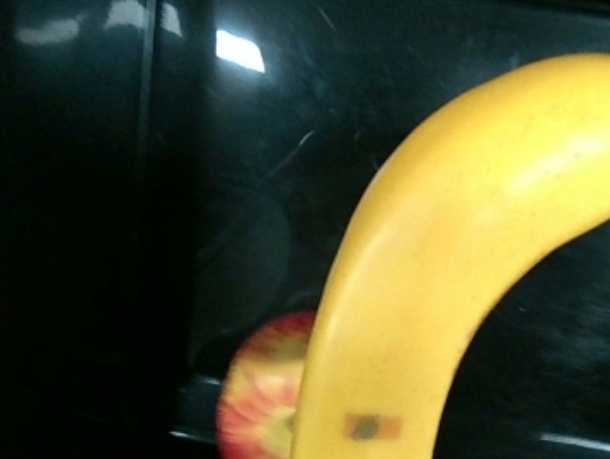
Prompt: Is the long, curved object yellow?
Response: Yes, it is yellow.

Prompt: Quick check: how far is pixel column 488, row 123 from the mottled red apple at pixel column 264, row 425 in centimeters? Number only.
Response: 15.5

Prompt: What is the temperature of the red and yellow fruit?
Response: The photograph cannot show this.

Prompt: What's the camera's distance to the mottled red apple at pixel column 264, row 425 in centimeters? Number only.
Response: 24.0

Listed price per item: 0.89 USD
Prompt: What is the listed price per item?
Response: The listed price is 0.89 USD per item.

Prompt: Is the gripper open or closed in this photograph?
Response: Cannot tell; no gripper is visible.

